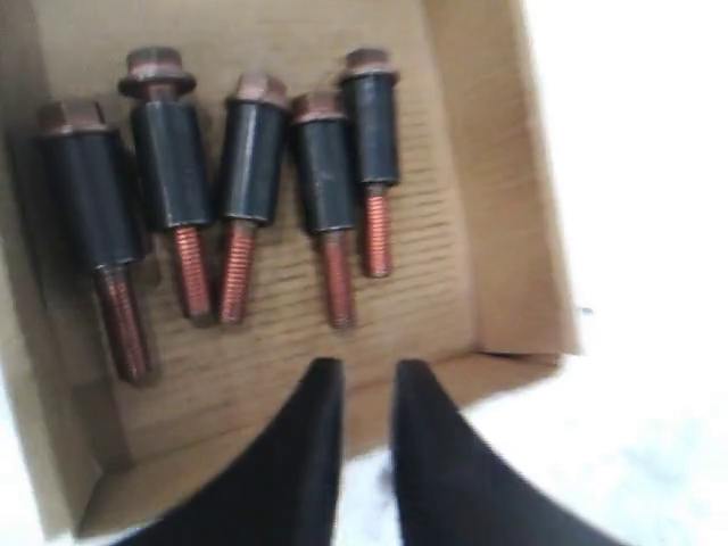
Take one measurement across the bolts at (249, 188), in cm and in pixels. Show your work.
Actual size ≈ 8.9 cm
Opposite edges: (238, 322), (260, 72)
Size in pixels = √((260 − 238)² + (322 − 72)²) = 251 px
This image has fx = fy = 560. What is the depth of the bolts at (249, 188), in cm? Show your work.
Distance from the camera = focal length × actual size / size in pixels = 560 × 8.9 / 251 = 19.9 cm
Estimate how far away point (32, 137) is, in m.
0.175
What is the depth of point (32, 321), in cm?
15.7
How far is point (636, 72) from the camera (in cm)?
29.9
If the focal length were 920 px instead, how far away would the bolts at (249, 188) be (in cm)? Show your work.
Distance from the camera = focal length × actual size / size in pixels = 920 × 8.9 / 251 = 32.6 cm
